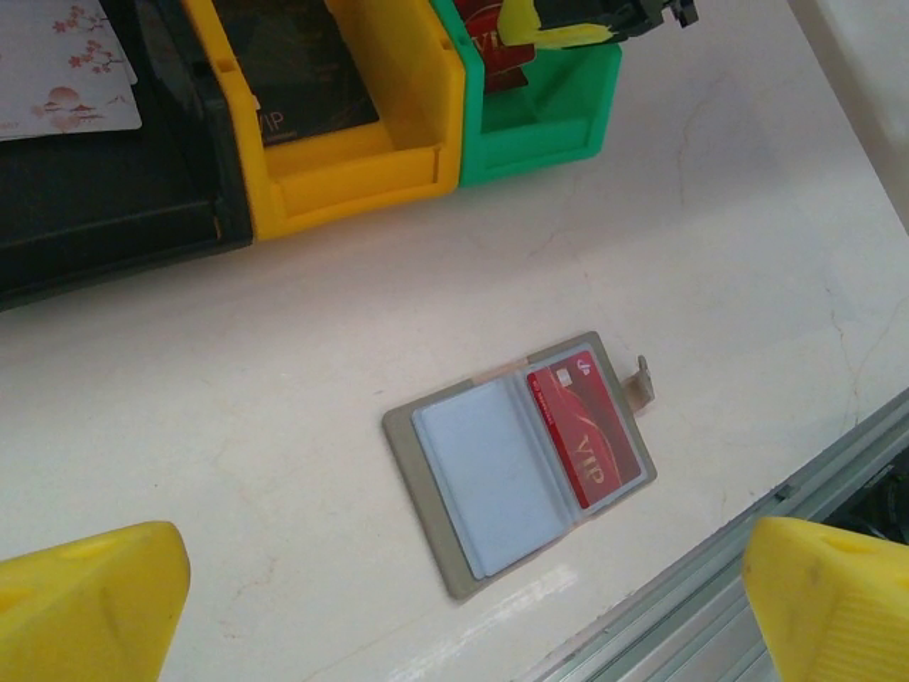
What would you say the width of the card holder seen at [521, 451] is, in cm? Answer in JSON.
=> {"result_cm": 9.9}
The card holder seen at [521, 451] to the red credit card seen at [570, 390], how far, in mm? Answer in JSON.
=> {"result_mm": 52}
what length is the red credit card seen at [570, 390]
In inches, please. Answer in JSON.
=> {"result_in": 3.3}
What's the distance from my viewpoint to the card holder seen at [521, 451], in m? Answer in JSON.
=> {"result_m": 0.319}
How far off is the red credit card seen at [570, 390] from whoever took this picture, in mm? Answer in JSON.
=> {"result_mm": 344}
